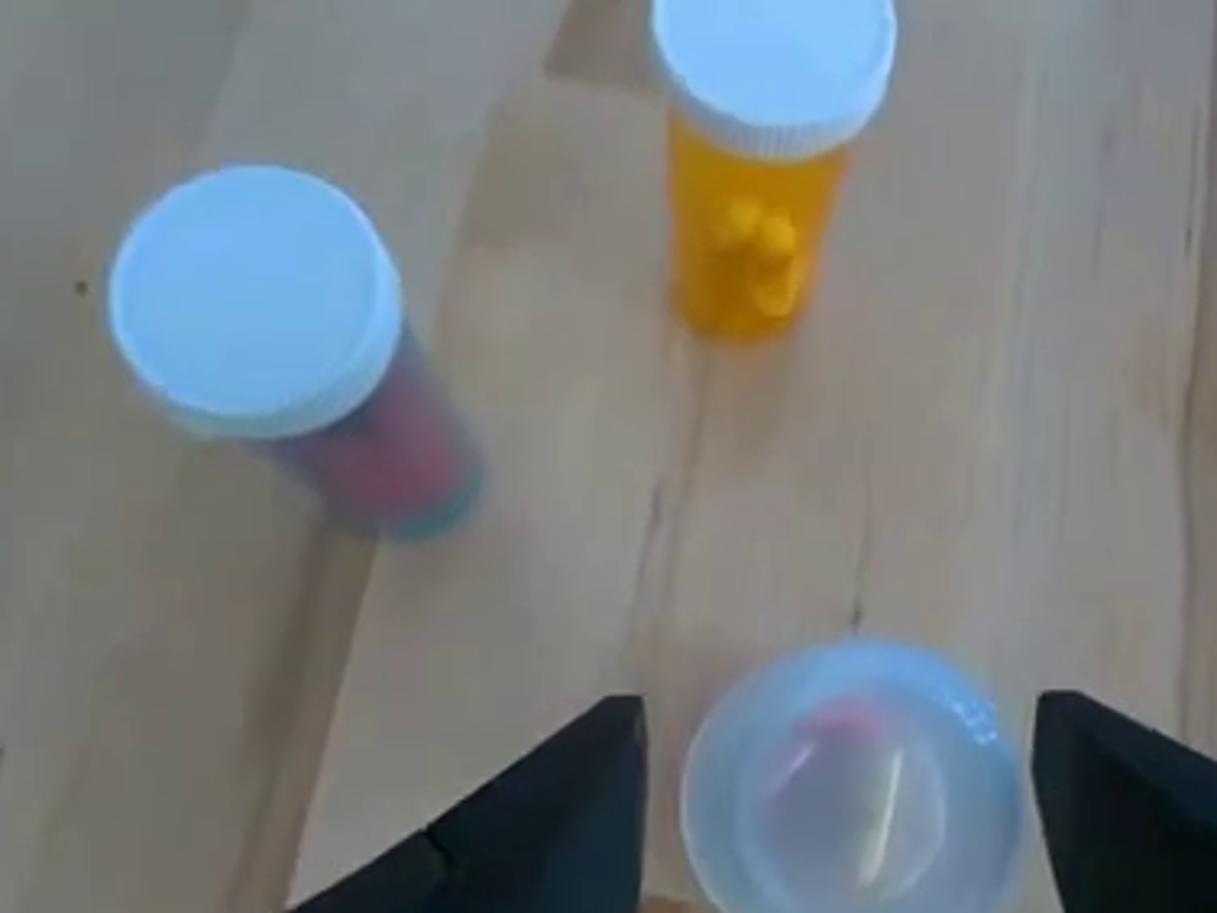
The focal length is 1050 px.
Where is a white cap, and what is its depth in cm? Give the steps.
Location: (254, 296)
Edge pixels: (129, 367), (381, 241)
Apparent size = √((381 - 129)² + (367 - 241)²) = 282 px
Actual size ≈ 2.6 cm
Distance from the camera = focal length · actual size / apparent size = 1050 · 2.6 / 282 = 9.7 cm
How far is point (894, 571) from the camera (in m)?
0.161
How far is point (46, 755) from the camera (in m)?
0.146
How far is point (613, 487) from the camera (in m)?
0.161
